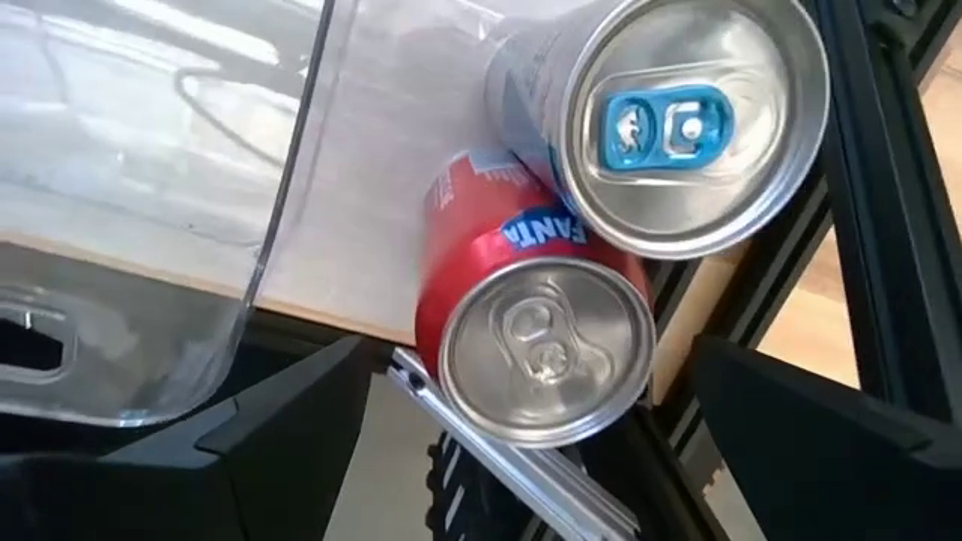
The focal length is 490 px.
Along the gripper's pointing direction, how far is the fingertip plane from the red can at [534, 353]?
The red can at [534, 353] is 12 millimetres ahead.

